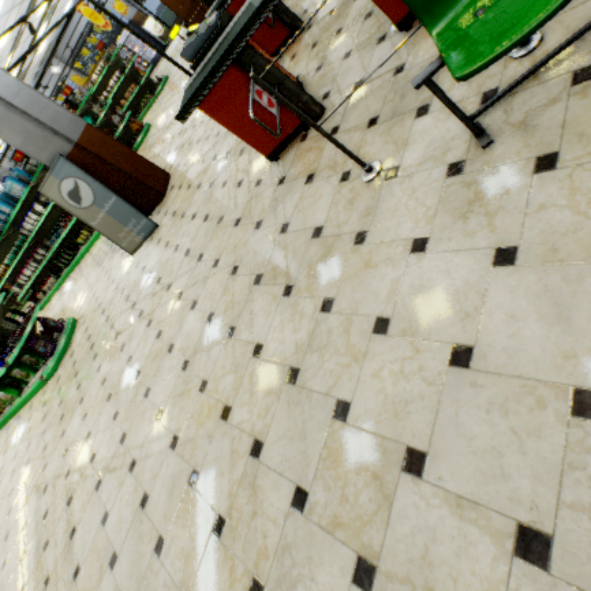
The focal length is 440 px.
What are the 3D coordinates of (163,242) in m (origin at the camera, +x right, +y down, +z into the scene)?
(-1.80, -0.73, 5.70)

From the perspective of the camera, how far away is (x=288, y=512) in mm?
2178

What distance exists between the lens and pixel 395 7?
303 centimetres

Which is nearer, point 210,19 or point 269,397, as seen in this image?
point 269,397

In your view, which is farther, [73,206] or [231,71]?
[73,206]

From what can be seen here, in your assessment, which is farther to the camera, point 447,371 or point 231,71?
point 231,71

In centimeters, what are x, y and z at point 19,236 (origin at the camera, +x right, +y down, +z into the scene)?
(-707, -150, 1030)

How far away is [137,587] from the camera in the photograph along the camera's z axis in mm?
2823

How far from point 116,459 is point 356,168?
10.3 feet

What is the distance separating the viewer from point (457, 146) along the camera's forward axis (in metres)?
2.33

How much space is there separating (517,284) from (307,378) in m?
1.13

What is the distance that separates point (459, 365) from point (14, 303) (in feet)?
65.3

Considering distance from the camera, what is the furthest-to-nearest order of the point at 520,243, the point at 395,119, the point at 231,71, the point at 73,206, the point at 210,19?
the point at 73,206, the point at 210,19, the point at 231,71, the point at 395,119, the point at 520,243

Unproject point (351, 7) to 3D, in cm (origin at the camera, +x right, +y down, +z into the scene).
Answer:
(57, -296, 425)

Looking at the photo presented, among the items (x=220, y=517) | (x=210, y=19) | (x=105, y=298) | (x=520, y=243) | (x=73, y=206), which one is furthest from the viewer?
(x=105, y=298)

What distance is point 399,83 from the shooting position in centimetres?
299

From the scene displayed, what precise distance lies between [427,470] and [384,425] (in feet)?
0.85

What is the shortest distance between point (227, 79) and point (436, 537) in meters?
3.21

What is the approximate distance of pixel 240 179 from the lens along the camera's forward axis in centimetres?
450

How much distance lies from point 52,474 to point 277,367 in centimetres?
387

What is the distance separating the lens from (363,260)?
2511 millimetres

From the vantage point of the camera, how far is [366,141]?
2996mm

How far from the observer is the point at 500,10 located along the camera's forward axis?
1.71m
